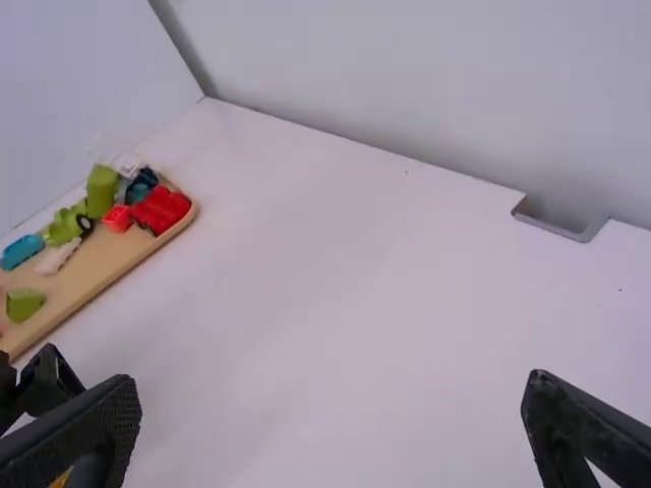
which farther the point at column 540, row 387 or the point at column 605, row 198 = point at column 605, row 198
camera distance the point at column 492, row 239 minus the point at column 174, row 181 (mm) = -290
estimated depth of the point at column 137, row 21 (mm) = 724
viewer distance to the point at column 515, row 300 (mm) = 285
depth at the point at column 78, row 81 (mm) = 697
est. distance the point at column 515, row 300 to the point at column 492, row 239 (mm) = 63
